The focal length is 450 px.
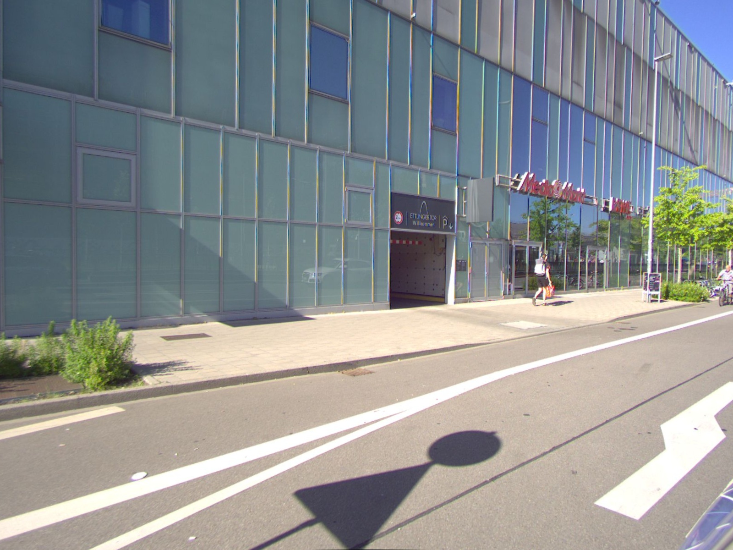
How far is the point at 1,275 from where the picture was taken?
27.6 ft

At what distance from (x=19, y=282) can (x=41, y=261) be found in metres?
0.52

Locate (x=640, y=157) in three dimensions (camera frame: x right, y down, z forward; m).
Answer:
(16.72, -6.90, 27.52)

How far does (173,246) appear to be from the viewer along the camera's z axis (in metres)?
10.3

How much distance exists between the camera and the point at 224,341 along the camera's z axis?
8646 millimetres

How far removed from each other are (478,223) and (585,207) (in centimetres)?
892

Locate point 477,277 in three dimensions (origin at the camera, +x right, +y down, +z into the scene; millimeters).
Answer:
(4306, 108, 17578)

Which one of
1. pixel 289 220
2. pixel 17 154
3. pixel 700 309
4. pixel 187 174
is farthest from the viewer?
pixel 700 309

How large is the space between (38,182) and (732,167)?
52229 mm

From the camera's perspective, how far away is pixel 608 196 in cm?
2447

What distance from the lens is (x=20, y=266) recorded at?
862 cm

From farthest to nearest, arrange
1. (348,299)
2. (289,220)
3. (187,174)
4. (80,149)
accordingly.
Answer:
(348,299), (289,220), (187,174), (80,149)

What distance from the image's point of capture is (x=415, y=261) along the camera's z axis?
1893 centimetres

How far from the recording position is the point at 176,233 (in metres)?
10.4

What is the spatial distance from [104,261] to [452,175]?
11458mm

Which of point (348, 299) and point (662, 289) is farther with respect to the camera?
point (662, 289)

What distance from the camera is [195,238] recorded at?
10.7 meters

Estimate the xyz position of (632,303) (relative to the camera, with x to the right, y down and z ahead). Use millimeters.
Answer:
(10718, 1082, 18246)

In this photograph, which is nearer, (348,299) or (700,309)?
(348,299)

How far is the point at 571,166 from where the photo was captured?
21.9m

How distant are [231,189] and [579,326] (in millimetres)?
10021

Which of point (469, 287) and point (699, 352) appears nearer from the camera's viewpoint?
point (699, 352)

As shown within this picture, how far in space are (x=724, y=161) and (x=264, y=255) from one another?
44929 mm
